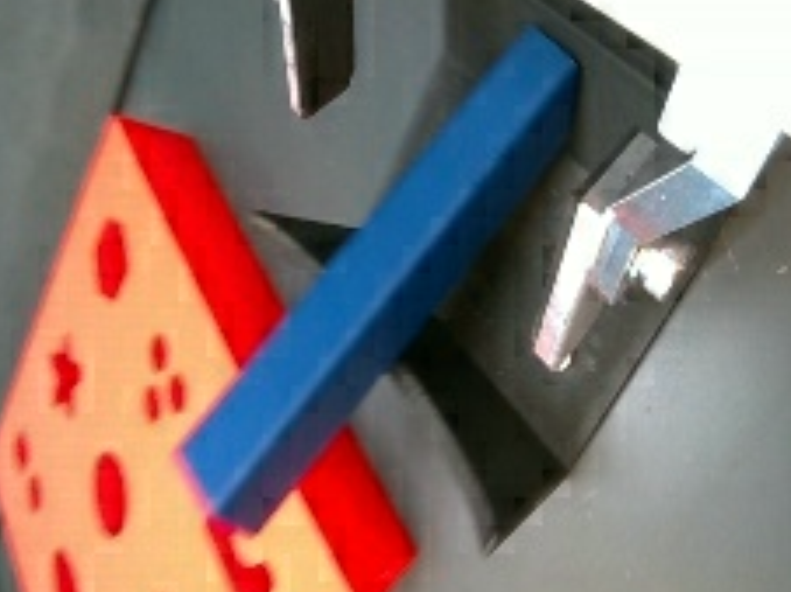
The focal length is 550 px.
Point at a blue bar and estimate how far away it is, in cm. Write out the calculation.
Pixel: (418, 243)
Endpoints: (344, 245), (428, 314)
Size in pixels = √((428 − 344)² + (314 − 245)²) = 109 px
True size ≈ 3.3 cm
Distance from the camera = focal length × true size / size in pixels = 550 × 3.3 / 109 = 16.7 cm
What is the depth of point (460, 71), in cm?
22.9
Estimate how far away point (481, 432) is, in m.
0.185
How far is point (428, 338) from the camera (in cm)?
21.3
